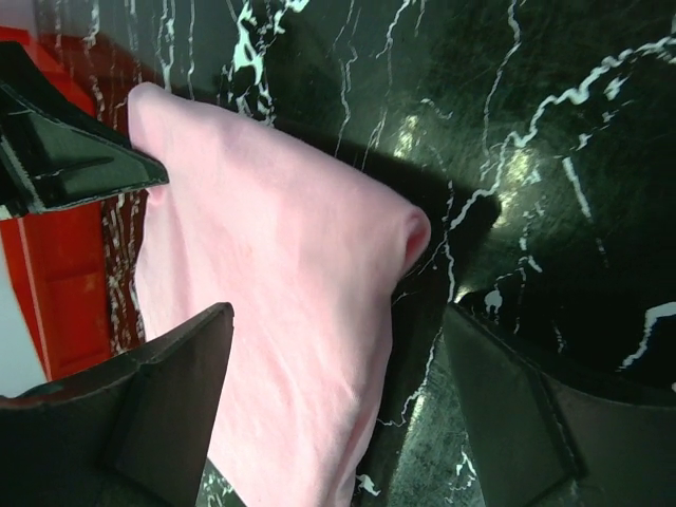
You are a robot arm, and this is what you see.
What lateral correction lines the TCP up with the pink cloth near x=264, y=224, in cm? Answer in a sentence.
The side-to-side move that centers the gripper on the pink cloth near x=264, y=224 is 3.4 centimetres to the left.
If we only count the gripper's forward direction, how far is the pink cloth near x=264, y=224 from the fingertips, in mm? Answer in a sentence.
To be level with the pink cloth near x=264, y=224, the gripper must still advance 54 millimetres.
